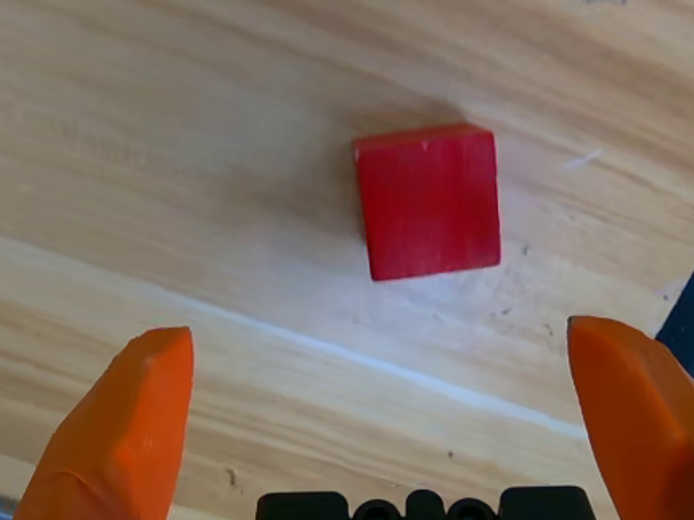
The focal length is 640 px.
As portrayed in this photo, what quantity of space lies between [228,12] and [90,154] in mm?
68

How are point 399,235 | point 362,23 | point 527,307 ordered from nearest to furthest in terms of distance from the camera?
1. point 399,235
2. point 362,23
3. point 527,307

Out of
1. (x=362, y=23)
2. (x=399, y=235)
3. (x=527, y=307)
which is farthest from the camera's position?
(x=527, y=307)

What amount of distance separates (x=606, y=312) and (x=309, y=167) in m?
0.125

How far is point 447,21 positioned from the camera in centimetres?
21.2

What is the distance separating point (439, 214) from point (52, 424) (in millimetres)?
177

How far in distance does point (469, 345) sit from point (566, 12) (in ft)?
0.395

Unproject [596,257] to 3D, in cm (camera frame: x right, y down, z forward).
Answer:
(9.2, -0.1, 23.4)

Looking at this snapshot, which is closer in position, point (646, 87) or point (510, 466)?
point (646, 87)

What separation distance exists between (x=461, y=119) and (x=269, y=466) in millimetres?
155

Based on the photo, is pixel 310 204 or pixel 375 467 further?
pixel 375 467

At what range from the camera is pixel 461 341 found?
0.242m

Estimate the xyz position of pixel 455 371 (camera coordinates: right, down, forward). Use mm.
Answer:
(42, 44, 246)

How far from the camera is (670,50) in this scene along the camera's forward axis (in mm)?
215

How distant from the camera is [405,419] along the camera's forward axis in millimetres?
251

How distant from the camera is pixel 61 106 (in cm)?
21.6

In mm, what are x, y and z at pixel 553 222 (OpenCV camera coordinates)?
(75, -13, 230)

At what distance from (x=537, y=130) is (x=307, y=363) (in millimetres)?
119

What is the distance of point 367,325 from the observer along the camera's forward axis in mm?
239

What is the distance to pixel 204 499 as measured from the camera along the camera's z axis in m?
0.259

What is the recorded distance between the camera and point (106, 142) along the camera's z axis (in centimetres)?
21.9

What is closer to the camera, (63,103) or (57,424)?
(63,103)

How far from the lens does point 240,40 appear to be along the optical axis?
0.695 ft
